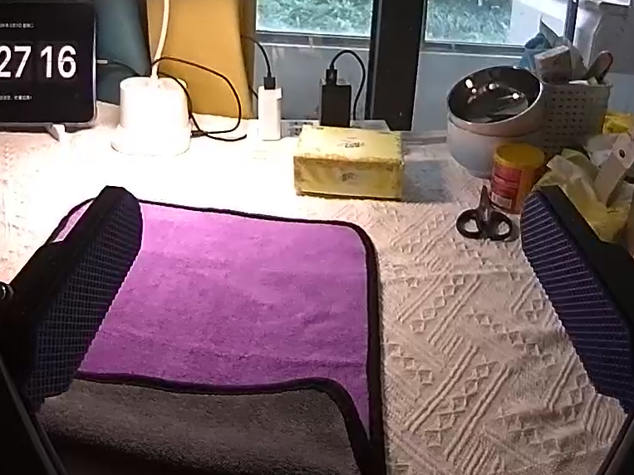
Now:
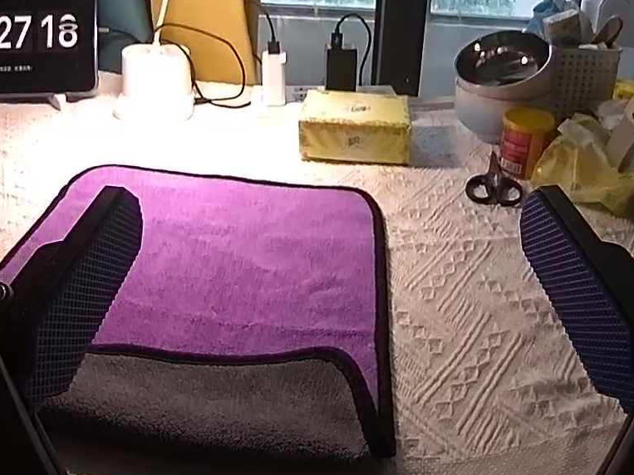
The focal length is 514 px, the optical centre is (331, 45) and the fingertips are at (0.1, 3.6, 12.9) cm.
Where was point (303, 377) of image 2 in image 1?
[298, 406]
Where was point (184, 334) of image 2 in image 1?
[184, 364]
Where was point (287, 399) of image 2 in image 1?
[284, 427]
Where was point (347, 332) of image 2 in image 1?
[340, 363]
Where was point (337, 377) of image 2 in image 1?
[331, 406]
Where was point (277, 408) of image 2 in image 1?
[274, 435]
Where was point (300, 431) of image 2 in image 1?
[296, 457]
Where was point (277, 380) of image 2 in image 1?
[274, 409]
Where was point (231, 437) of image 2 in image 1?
[230, 462]
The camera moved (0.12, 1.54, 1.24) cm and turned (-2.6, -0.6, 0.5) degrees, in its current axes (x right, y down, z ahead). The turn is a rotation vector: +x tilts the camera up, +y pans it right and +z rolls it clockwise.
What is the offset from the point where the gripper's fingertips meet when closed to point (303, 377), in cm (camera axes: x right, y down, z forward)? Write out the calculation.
In image 1: (298, 406)
Lens distortion: too large to triangulate
Depth by eye ~ 25.3 cm
Right of the camera ~ -1.6 cm
Down from the camera ~ 19.4 cm
Offset = (right, down, depth) - fingertips = (-1.6, 19.4, 25.3) - (0.1, 3.6, 12.9) = (-1.7, 15.8, 12.4) cm
If I closed now, would that point be between the fingertips? no
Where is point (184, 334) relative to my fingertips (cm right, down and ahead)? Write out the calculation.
In image 1: (184, 364)
Lens distortion: too large to triangulate
Depth by eye ~ 28.8 cm
Right of the camera ~ -9.6 cm
Down from the camera ~ 19.0 cm
Offset = (right, down, depth) - fingertips = (-9.6, 19.0, 28.8) - (0.1, 3.6, 12.9) = (-9.7, 15.4, 15.9) cm
If I closed now, would that point be between the fingertips? no
